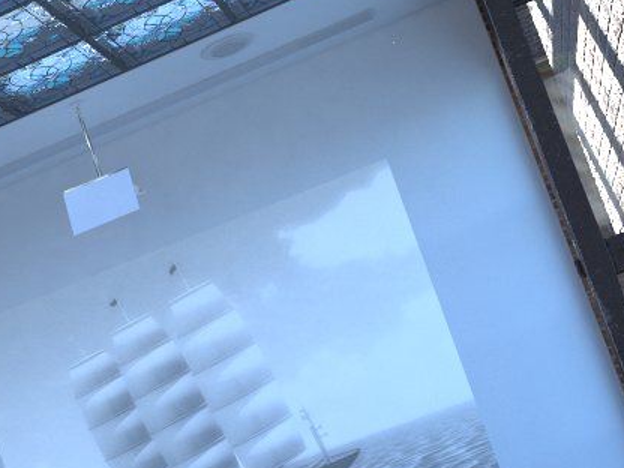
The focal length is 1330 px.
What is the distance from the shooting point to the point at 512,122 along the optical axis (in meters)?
9.44

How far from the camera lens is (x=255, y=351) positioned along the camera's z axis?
9548 millimetres

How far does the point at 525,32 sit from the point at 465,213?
7229mm

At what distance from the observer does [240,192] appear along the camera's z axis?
383 inches

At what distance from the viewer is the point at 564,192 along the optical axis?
2.15 meters

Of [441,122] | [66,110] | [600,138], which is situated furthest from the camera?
[441,122]

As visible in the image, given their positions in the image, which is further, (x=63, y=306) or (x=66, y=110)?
(x=63, y=306)

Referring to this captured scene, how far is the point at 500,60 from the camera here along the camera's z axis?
9.41 metres

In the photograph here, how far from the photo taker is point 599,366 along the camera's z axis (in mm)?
9121

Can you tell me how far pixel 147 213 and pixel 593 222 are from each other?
7.87 m

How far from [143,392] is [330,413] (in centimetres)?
140

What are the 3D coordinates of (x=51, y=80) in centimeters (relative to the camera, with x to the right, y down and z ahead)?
(-163, -96, 838)

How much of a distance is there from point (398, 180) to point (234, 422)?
2.07 metres

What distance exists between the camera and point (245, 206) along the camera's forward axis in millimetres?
9705

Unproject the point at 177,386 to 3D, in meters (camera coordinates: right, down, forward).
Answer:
(-0.98, 1.11, 9.61)

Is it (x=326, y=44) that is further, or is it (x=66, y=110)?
(x=326, y=44)

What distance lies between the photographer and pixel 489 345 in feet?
30.4

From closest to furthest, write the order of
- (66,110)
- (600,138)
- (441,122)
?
(600,138)
(66,110)
(441,122)

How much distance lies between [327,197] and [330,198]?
0.02 meters

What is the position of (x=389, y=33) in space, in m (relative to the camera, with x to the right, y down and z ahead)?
(0.53, -1.40, 9.68)

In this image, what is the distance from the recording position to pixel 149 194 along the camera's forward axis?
984cm

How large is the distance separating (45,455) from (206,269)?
72.7 inches
